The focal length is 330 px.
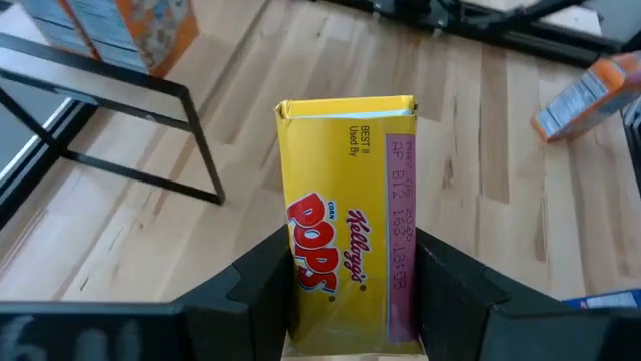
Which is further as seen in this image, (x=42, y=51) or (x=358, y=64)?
(x=358, y=64)

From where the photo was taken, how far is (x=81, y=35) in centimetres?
23.3

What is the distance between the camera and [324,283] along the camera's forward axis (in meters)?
0.083

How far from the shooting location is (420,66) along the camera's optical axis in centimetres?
51.4

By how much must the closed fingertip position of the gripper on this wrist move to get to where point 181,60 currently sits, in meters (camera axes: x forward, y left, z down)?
(0.162, 0.129, -0.122)

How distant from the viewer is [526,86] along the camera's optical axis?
518mm

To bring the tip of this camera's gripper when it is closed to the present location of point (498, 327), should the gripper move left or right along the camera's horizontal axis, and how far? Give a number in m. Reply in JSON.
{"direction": "right", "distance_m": 0.020}

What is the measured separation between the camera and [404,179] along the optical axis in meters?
0.081

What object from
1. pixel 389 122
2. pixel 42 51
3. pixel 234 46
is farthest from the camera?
pixel 234 46

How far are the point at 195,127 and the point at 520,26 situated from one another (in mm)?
540

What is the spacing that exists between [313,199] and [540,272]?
40.2 cm

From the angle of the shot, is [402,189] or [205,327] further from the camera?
[402,189]

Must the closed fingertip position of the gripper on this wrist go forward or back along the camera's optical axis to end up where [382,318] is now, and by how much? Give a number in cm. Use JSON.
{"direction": "back", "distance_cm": 2.5}

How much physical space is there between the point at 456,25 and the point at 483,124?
0.197 metres

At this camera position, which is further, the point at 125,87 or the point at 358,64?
the point at 358,64

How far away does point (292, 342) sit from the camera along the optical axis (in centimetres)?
8.7

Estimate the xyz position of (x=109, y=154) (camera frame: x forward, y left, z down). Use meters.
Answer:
(0.387, 0.256, -0.034)

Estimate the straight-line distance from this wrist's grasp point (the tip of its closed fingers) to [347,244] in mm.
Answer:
29

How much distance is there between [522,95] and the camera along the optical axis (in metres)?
0.508

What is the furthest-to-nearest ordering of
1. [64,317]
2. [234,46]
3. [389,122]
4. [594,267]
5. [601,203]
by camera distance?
[601,203]
[594,267]
[234,46]
[389,122]
[64,317]

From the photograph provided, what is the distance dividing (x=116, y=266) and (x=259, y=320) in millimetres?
338

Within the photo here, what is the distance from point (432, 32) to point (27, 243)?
0.631 meters

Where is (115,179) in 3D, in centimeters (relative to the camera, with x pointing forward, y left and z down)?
(37.2, 24.0, -0.4)

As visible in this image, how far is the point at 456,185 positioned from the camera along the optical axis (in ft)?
1.371

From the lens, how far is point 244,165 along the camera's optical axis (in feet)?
1.308

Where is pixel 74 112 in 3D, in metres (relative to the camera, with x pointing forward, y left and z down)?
(0.389, 0.301, -0.085)

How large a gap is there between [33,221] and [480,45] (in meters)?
0.677
